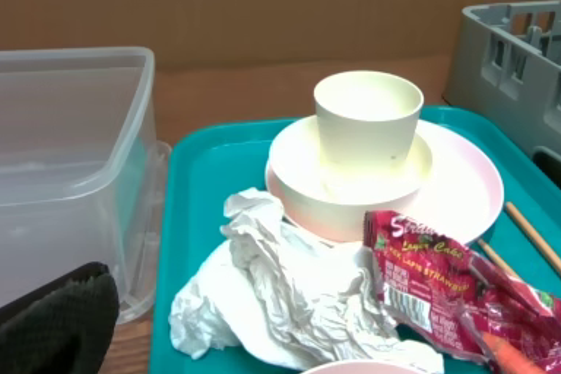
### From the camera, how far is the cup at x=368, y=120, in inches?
Maybe 12.1 inches.

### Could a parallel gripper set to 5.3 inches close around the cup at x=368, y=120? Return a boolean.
true

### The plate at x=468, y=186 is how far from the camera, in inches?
Roughly 15.2 inches.

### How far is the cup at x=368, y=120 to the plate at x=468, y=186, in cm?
roughly 12.8 centimetres

